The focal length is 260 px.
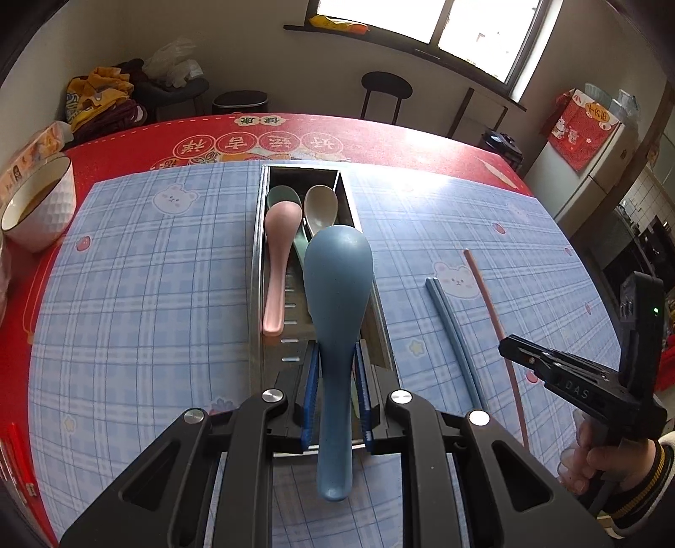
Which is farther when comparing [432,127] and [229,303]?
[432,127]

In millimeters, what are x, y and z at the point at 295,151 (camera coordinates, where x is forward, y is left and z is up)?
(368, 63, 201)

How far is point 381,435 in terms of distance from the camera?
2.62 inches

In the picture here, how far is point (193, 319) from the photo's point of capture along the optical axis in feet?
0.640

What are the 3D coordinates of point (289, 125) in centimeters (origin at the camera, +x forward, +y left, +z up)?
(42.3, 8.7, 29.3)

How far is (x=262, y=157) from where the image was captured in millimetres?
344

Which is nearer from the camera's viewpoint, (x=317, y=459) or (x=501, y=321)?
(x=317, y=459)

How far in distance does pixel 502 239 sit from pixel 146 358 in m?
0.491

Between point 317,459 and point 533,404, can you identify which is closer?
point 317,459

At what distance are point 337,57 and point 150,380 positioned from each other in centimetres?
128.6

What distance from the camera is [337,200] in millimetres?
285

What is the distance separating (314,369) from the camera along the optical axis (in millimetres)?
96

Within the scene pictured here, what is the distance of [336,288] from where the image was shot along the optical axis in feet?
0.396

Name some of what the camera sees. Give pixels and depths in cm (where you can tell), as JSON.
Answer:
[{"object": "red tablecloth", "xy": [126, 143]}, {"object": "window", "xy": [426, 25]}, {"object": "plaid mat", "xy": [139, 269], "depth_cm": 20.5}]

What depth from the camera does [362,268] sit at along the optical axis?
124 mm

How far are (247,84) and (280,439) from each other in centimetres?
126.6

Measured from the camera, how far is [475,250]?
0.323 meters

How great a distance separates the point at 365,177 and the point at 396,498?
38.8cm
